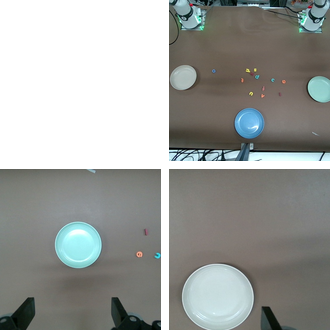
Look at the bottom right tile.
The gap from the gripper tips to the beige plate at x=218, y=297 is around 32 centimetres.
